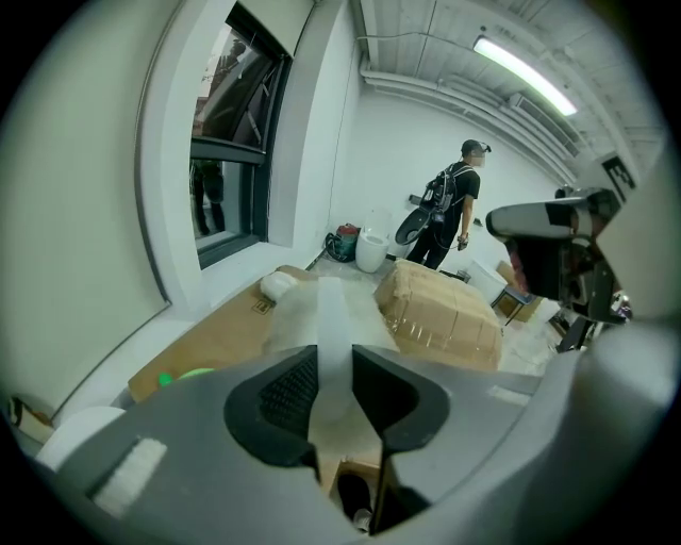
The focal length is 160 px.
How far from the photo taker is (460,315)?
0.529 meters

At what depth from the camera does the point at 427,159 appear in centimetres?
180.7

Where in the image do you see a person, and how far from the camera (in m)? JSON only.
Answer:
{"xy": [452, 202], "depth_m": 1.225}

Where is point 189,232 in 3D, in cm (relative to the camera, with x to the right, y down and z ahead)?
(-46.1, -12.1, 39.0)

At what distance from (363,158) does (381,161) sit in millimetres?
255

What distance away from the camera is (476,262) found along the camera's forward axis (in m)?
2.036

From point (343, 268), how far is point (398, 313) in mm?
1532

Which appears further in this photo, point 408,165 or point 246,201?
point 408,165

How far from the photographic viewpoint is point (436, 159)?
177.7 centimetres

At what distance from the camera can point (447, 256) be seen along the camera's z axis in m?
2.293

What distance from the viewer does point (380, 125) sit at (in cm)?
172.0

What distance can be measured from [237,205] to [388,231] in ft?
5.738

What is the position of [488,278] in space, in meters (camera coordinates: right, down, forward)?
(2.070, 0.094, 1.755)

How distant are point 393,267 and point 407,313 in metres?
0.274

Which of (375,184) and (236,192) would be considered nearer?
(236,192)

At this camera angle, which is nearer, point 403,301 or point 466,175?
point 403,301

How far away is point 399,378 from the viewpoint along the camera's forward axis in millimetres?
62

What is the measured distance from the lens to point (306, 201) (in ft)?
3.959
